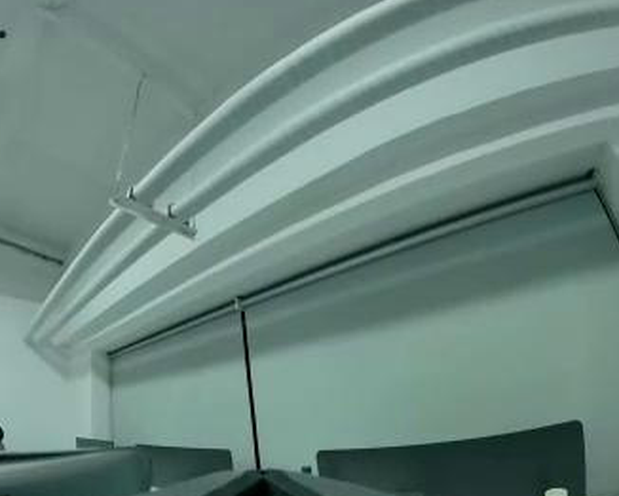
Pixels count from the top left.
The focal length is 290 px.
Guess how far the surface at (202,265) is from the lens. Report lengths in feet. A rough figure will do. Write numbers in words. five feet
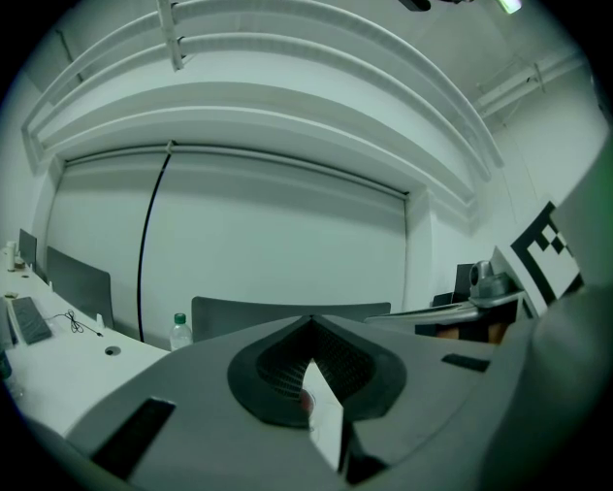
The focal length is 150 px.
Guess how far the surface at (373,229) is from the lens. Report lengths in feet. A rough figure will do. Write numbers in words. three feet
